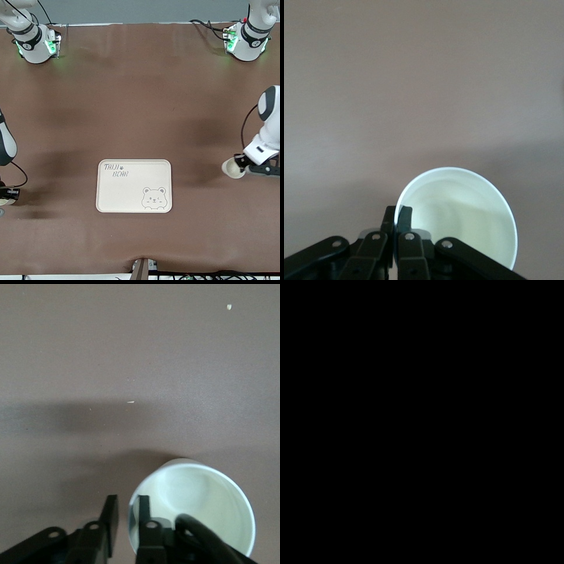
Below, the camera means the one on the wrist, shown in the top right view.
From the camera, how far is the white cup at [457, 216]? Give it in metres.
It's roughly 0.190 metres from the lens.
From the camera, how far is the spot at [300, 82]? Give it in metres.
It's roughly 0.275 metres from the lens.
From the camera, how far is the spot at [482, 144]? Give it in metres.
It's roughly 0.295 metres from the lens.
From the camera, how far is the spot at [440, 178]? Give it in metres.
It's roughly 0.173 metres from the lens.
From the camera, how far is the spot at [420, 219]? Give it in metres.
It's roughly 0.200 metres from the lens.
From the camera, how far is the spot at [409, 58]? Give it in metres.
It's roughly 0.293 metres from the lens.
